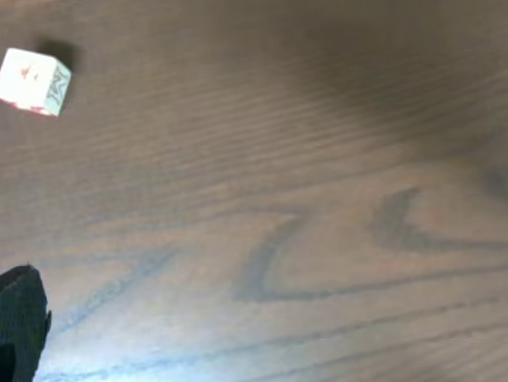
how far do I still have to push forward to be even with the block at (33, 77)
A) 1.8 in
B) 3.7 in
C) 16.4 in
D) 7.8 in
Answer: D)
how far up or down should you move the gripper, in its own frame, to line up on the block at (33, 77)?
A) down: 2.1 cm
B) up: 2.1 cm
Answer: A)
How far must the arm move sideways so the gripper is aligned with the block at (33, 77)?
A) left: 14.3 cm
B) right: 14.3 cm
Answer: A)
